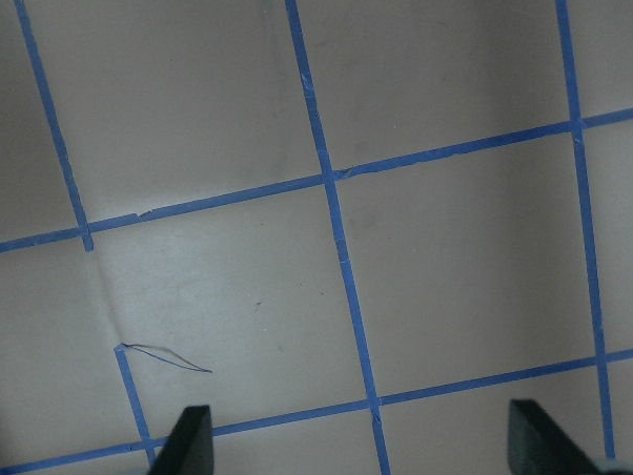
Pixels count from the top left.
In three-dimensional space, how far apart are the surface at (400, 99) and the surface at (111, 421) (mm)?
447mm

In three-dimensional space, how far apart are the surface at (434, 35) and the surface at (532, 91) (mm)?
106mm

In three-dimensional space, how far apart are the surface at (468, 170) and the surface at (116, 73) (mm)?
343mm

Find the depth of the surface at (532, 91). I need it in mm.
452mm

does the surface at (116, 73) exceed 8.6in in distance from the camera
Yep

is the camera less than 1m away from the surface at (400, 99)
Yep

